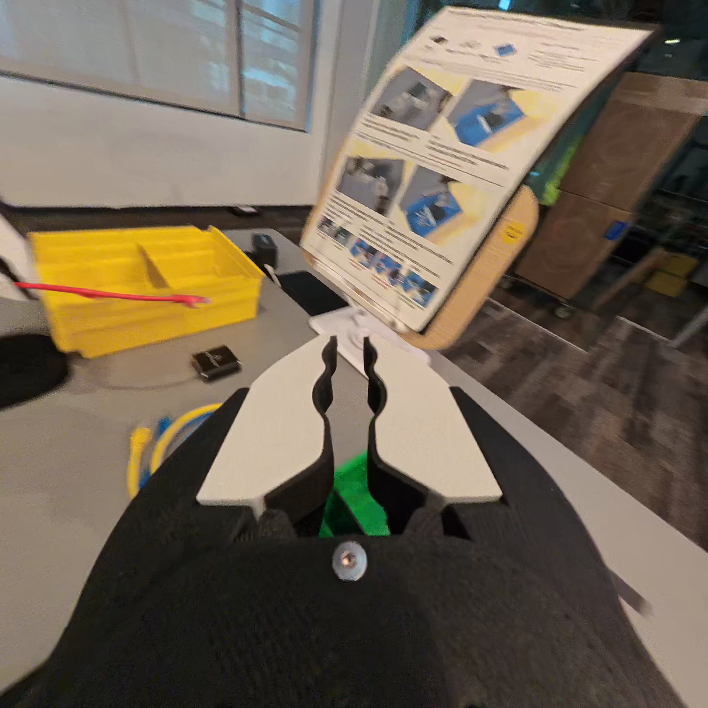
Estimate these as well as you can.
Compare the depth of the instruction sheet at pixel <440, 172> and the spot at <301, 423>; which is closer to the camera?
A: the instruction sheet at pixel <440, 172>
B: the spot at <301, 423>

B

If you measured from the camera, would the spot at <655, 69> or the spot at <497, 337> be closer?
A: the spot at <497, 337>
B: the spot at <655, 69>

A

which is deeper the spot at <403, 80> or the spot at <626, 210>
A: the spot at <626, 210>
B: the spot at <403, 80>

A

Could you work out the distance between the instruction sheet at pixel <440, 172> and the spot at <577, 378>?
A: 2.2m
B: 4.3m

A

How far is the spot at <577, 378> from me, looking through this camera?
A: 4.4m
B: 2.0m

B

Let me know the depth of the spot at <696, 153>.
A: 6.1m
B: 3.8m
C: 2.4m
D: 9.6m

B

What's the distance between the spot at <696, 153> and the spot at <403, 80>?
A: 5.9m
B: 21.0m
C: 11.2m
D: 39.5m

A

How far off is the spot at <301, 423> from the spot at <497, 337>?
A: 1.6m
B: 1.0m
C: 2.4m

C

